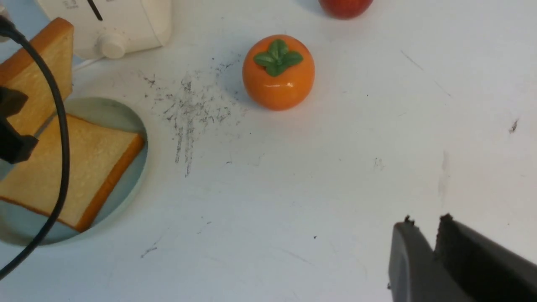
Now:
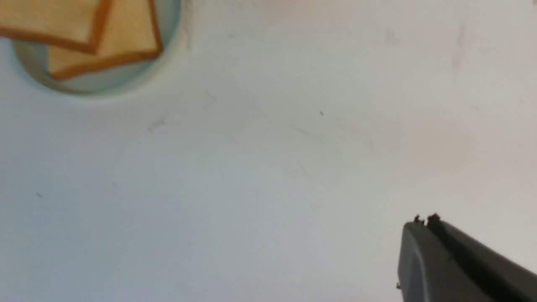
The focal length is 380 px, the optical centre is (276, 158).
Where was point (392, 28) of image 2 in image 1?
[376, 149]
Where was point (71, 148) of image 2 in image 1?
[61, 276]
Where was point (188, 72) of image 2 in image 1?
[182, 194]
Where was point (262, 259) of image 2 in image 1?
out of view
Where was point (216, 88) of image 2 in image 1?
[209, 209]
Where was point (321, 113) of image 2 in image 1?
[313, 234]
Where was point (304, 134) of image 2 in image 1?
[297, 257]
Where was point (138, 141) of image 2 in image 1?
[129, 267]
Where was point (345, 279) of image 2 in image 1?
out of view
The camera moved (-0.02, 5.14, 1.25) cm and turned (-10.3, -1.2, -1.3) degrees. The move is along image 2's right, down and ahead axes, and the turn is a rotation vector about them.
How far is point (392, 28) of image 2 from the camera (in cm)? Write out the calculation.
Match in image 1: (376, 149)
Lens distortion: small
Without the rotation = (376, 149) rotated by (10.3, 1.2, 1.3) degrees = (388, 82)
Shift in y = 82 - 28 = 54 px
Pixels from centre = 82 - 158 = -76 px
Depth = (focal length * move down - pixels from centre * move ahead) / shift = (380 * 5.14 - (-76) * 1.25) / 54 = (1953.2 - (-95)) / 54 = 2048.2 / 54 = 37.9 cm
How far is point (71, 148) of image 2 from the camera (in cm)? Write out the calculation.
Match in image 1: (61, 276)
Lens distortion: small
Without the rotation = (61, 276) rotated by (10.3, 1.2, 1.3) degrees = (77, 199)
Shift in y = 199 - 148 = 51 px
Pixels from centre = 199 - 158 = 41 px
Depth = (focal length * move down - pixels from centre * move ahead) / shift = (380 * 5.14 - 41 * 1.25) / 51 = (1953.2 - 51.25) / 51 = 1901.95 / 51 = 37.3 cm
